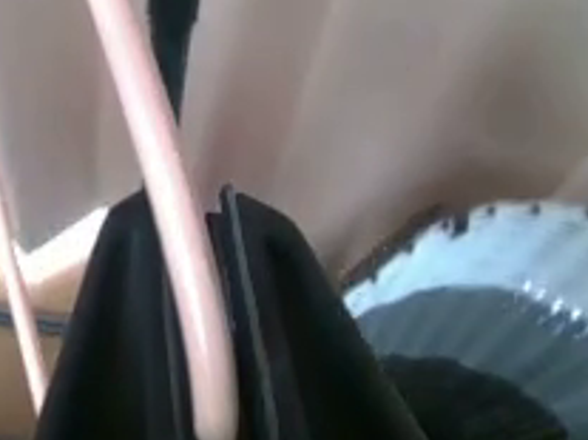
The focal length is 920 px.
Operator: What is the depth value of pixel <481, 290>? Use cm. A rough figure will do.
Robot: It's about 94 centimetres away.
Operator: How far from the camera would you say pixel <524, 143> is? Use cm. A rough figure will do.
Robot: Close to 102 centimetres.
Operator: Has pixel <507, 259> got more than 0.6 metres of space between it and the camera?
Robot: yes
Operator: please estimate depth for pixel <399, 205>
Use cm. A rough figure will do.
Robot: Its depth is about 112 centimetres.
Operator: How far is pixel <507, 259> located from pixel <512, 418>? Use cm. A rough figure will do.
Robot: ~22 centimetres
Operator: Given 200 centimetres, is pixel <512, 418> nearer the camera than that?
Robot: yes
